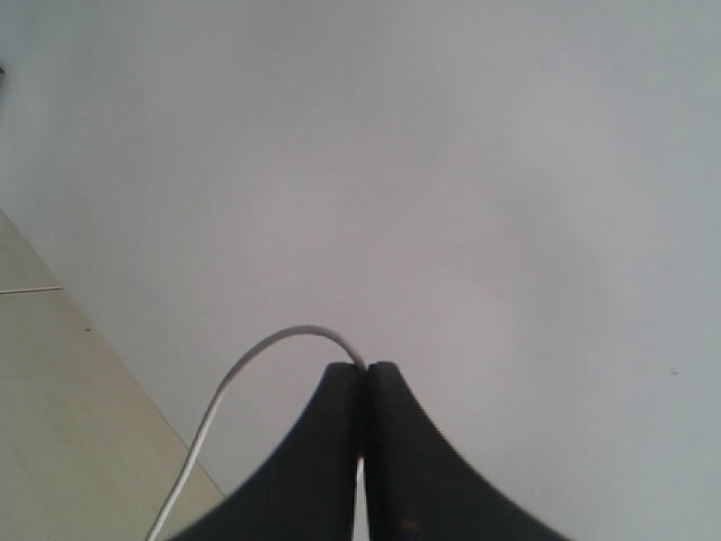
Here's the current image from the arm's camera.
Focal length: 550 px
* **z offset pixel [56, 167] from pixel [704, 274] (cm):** 57
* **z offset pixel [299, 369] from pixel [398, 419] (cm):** 63
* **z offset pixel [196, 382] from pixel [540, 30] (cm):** 31
